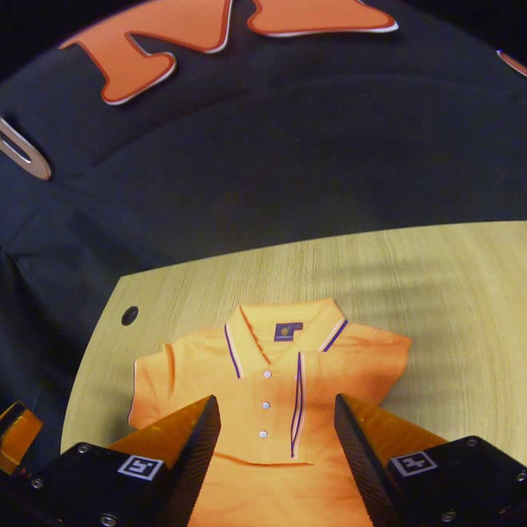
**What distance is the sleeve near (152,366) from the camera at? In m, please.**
About 0.380 m from the camera.

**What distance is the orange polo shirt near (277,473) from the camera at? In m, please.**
About 0.218 m from the camera.

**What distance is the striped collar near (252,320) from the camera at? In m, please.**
About 0.371 m from the camera.

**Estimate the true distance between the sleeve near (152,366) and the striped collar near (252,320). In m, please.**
Close to 0.193 m.

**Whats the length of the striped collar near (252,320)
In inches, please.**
It measures roughly 6.5 in.

